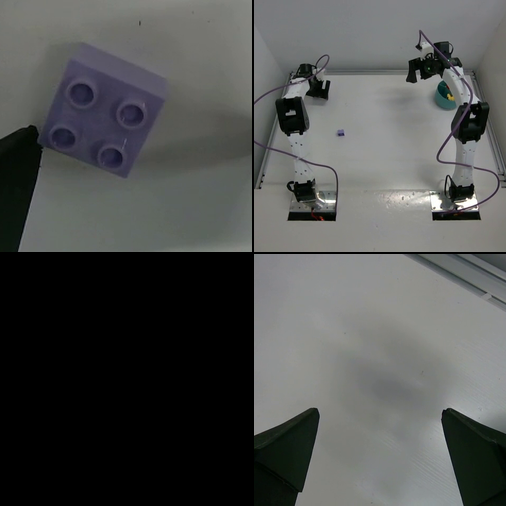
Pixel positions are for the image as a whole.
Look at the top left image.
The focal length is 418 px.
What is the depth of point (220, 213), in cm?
16.1
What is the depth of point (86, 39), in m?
0.139
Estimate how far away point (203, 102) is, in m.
0.145
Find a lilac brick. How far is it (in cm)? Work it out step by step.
Pixel: (103, 109)
Edges: (84, 160), (124, 61)
Size in pixels = √((124 - 84)² + (160 - 61)²) = 107 px
Physical size ≈ 3.4 cm
Distance from the camera = focal length · physical size / size in pixels = 418 · 3.4 / 107 = 13.3 cm
